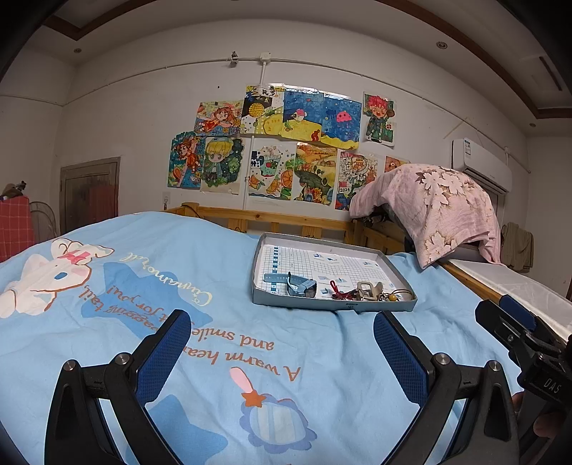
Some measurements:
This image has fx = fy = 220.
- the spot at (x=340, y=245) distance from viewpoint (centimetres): 61.2
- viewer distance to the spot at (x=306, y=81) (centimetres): 110.5
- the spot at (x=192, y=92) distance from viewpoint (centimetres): 110.3
